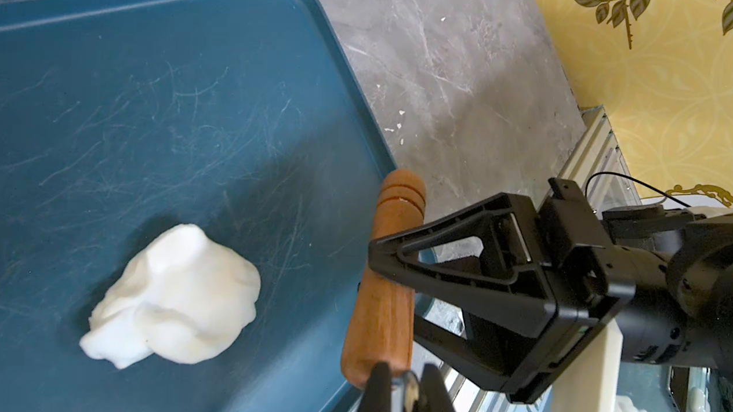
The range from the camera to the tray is 18.3 cm.
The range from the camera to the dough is 19.2 cm.
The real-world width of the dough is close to 6.0 cm.
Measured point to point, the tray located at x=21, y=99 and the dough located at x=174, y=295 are 11.2 cm apart.
